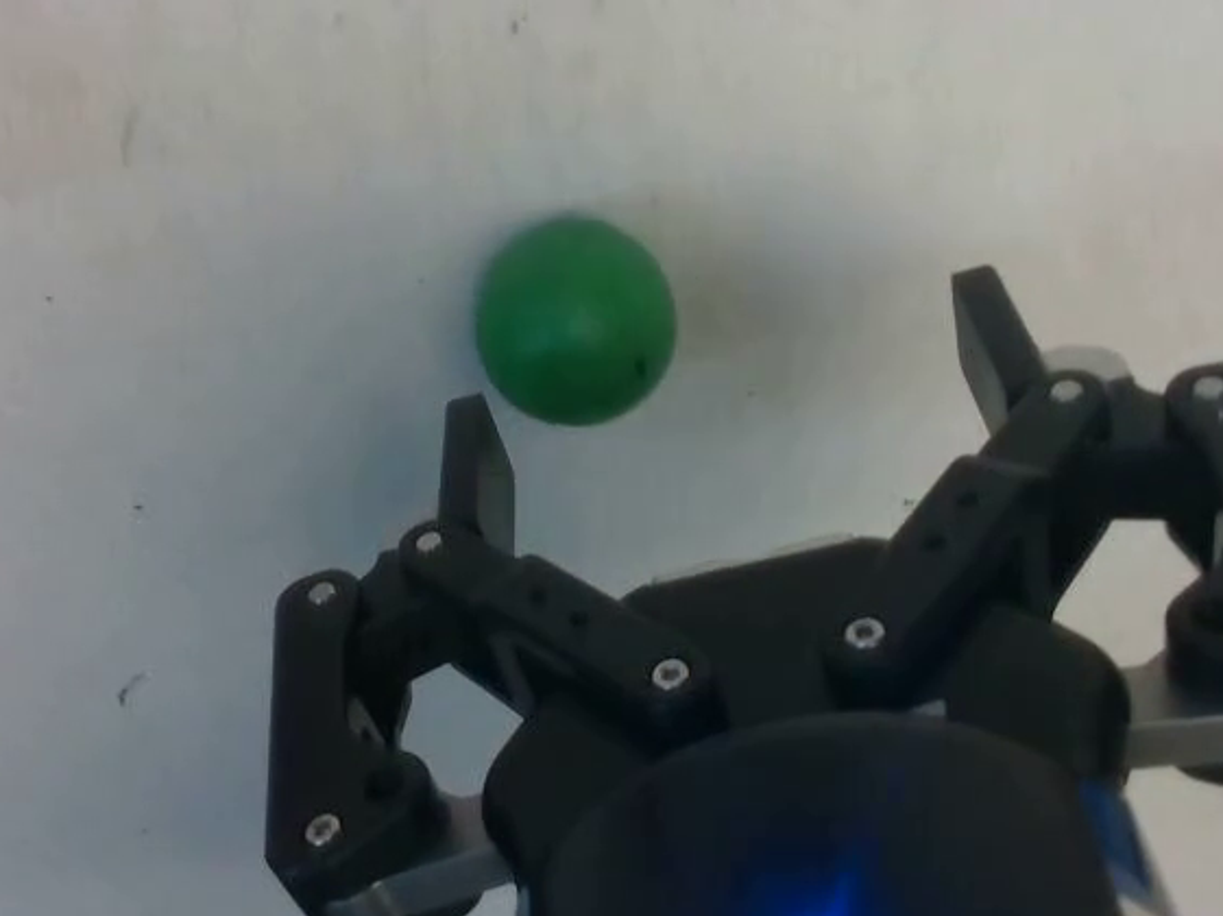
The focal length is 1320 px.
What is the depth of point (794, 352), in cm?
31.5
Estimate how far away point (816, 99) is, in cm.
27.2
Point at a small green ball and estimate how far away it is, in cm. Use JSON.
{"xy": [574, 319], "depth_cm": 26.1}
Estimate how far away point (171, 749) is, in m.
0.40
